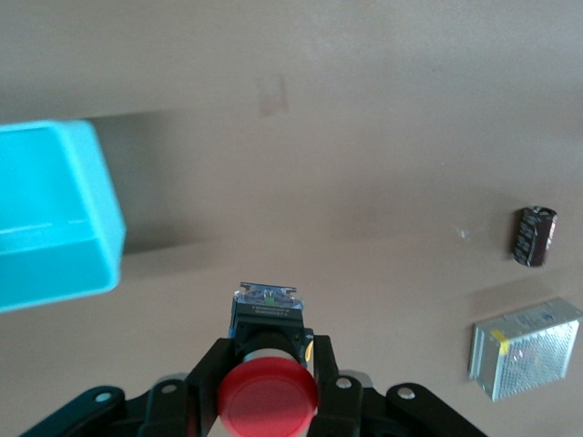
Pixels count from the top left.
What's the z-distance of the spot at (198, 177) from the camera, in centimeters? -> ~28.2 centimeters
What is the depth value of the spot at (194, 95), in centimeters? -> ~25.8 centimeters
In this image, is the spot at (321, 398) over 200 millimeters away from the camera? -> nope
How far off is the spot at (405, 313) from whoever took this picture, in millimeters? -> ~395 millimeters
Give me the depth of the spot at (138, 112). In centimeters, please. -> ~25.4 centimeters
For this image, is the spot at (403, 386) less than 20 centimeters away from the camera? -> yep
